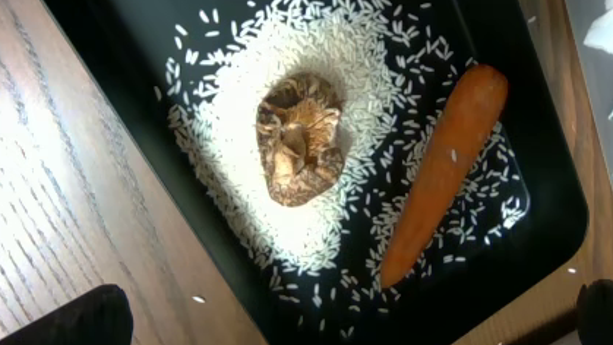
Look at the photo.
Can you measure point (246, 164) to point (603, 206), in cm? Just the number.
24.9
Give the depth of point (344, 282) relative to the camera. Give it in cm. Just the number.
27.9
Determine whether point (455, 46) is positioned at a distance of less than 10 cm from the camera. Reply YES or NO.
NO
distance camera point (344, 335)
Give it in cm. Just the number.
28.8
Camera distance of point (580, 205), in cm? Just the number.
26.0
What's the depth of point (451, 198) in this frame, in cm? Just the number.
25.7
